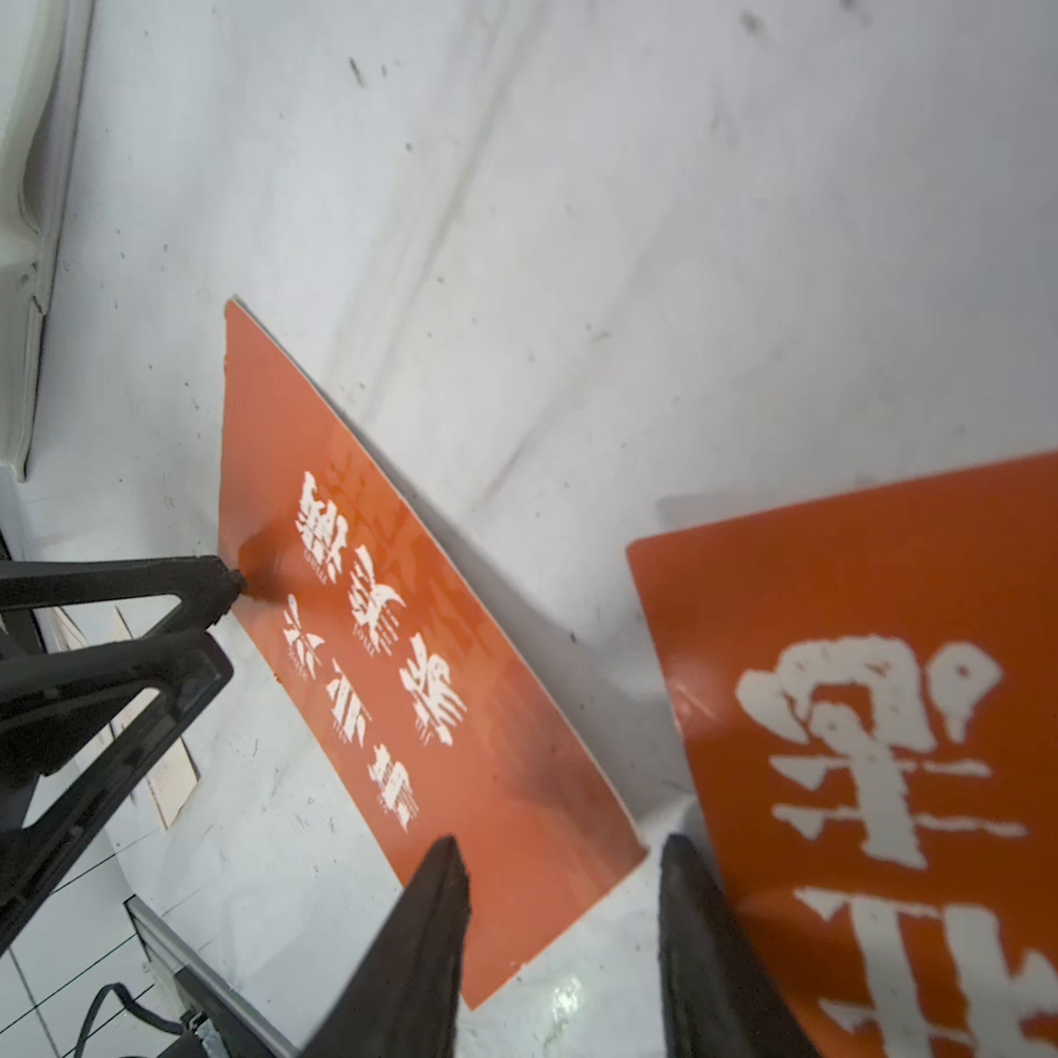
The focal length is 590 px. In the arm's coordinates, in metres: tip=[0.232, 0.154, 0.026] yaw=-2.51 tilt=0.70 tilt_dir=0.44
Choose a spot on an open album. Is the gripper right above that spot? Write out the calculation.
Open album: pixel (13, 274)
Going straight down, the gripper lands at: (608, 817)
Error right in the picture ≈ -0.253 m
Error up in the picture ≈ 0.087 m
Picture right, in the arm's axes = (cos(yaw), sin(yaw)) = (cos(-2.51), sin(-2.51)) = (-0.807, -0.590)
Picture up, in the arm's axes = (-sin(yaw), cos(yaw)) = (0.590, -0.807)
Move = error right · picture right + error up · picture up = -0.253 · (-0.807, -0.590) + 0.087 · (0.590, -0.807) = (0.256, 0.079) m
Target = tip + move = (0.232, 0.154) + (0.256, 0.079) = (0.488, 0.233) m
Length of the move = √(0.256² + 0.079²) = 0.268 m
Lined up (within 0.02 m)? 0.268 ≥ 0.02, so no
